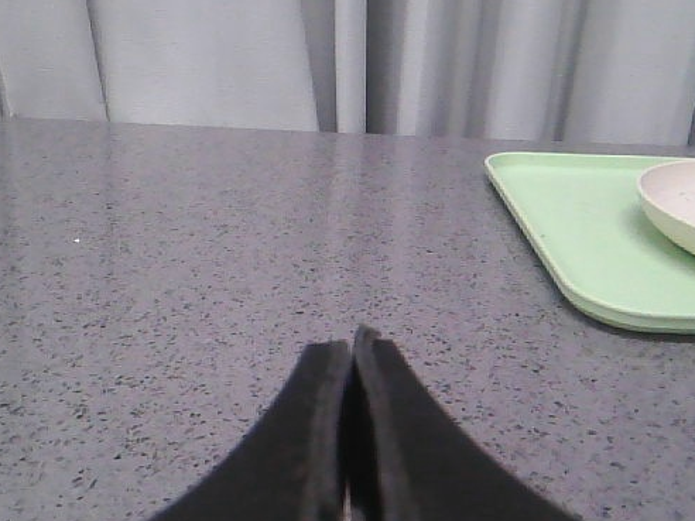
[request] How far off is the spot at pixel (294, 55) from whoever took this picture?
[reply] 61.7 cm
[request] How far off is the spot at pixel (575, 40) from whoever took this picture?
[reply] 64.9 cm
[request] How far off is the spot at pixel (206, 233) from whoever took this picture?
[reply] 41.0 cm
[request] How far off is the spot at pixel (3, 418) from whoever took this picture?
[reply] 25.1 cm
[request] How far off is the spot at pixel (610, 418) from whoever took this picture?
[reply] 26.4 cm
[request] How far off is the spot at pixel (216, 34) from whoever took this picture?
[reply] 60.9 cm
